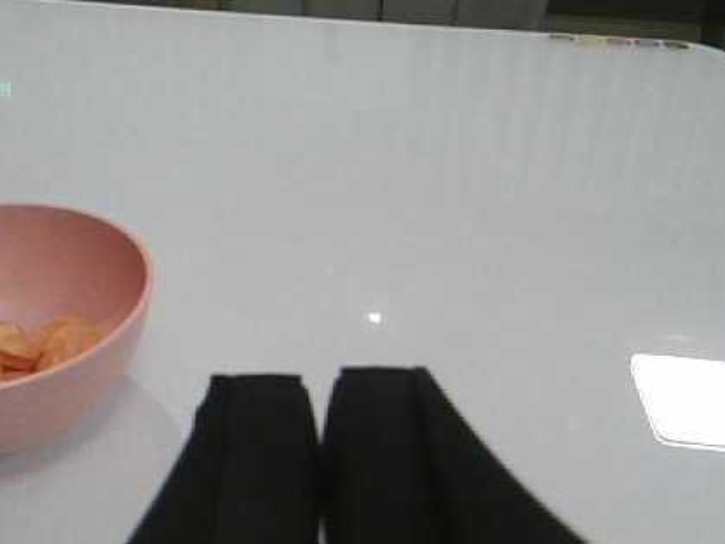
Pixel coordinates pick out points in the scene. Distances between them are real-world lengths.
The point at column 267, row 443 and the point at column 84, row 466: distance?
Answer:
25.4 cm
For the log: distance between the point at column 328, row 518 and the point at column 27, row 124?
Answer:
57.3 cm
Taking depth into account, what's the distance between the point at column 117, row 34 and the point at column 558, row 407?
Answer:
58.3 cm
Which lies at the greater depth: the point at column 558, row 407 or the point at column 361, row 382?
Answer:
the point at column 558, row 407
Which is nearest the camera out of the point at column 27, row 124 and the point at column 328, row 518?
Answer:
the point at column 328, row 518
